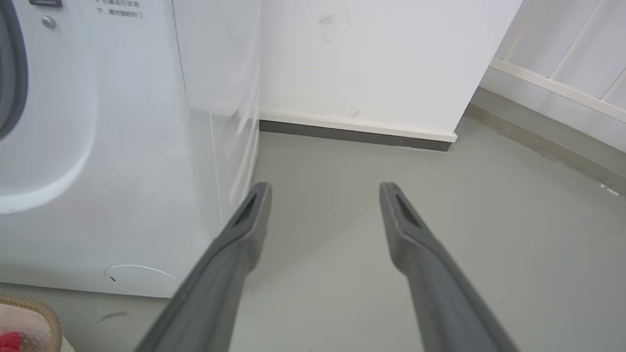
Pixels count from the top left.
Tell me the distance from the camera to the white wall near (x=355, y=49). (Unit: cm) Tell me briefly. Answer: Estimated at 77.5 centimeters.
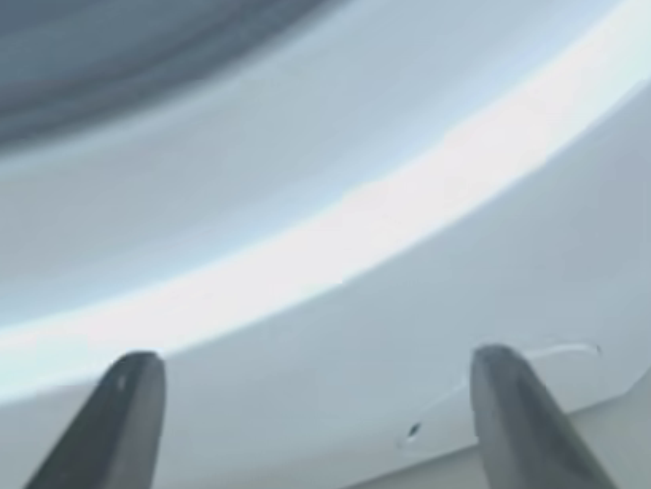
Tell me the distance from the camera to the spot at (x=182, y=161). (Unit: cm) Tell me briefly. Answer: Estimated at 22.0 centimeters.
